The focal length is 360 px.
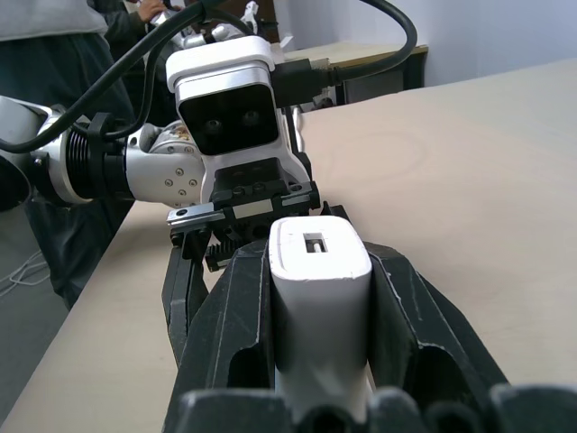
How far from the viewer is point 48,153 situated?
248 millimetres

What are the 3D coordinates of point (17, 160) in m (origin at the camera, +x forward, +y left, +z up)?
(0.242, 0.183, 0.038)

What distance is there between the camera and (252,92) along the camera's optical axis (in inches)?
5.58

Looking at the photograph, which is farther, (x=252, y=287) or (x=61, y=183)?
(x=61, y=183)

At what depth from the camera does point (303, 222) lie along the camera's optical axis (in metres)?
0.092

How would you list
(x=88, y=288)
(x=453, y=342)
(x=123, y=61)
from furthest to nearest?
(x=88, y=288) → (x=123, y=61) → (x=453, y=342)

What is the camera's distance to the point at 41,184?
0.257 meters

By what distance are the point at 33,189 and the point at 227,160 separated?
183 millimetres

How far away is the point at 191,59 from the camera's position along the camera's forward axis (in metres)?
0.141

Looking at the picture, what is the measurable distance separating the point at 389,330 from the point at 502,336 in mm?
125

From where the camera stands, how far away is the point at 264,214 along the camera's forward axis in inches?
6.11

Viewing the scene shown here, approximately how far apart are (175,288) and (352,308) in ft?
0.275

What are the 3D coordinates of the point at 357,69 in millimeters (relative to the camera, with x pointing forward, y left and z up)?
(160, -33, 66)

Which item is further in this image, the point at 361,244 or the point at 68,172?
the point at 68,172

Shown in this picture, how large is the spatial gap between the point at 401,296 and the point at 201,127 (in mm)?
115

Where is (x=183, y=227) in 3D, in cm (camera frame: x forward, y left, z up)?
(15.4, 4.3, -0.5)

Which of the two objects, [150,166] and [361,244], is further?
[150,166]

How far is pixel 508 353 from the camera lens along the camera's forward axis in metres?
0.151

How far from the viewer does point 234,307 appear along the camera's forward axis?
0.212 feet

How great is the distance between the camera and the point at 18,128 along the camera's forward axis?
24.0 centimetres

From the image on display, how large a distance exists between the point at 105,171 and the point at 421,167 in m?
0.273

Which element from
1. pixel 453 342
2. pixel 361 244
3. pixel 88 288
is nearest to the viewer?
pixel 453 342

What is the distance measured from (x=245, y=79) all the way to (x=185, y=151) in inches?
5.07
